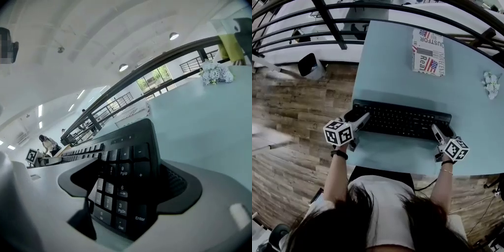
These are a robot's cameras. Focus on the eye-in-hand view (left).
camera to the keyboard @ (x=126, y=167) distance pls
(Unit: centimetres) About 8.6cm.
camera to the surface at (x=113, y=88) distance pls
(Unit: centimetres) About 65.5cm.
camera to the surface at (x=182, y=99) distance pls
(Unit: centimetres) About 24.1cm.
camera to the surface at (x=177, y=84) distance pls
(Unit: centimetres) About 492.9cm.
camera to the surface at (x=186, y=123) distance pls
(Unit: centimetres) About 14.9cm.
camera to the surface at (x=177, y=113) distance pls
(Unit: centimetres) About 19.7cm.
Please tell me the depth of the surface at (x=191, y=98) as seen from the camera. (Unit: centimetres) About 20.6cm.
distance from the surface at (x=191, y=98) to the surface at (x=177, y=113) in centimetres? About 9.7cm.
